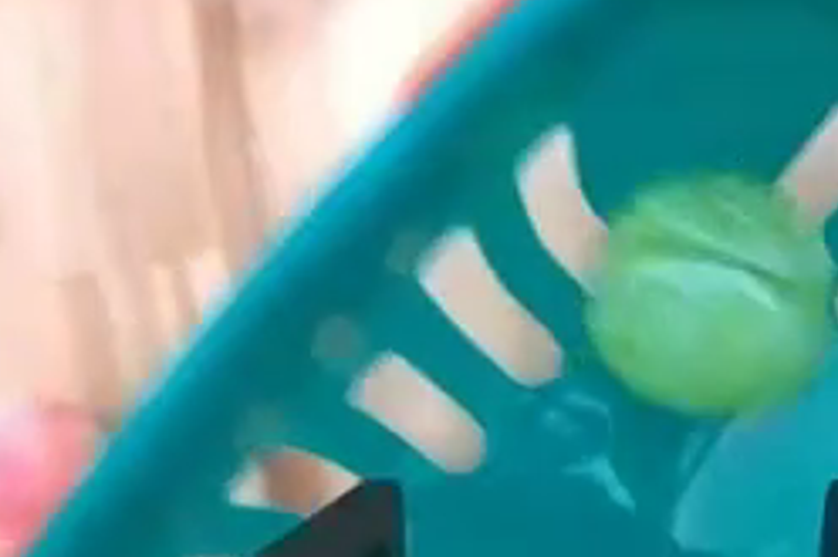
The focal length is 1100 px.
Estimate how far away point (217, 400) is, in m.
0.160
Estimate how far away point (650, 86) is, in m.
0.200
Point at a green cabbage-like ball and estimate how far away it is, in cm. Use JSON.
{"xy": [711, 332], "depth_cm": 22.2}
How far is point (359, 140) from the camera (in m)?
0.263
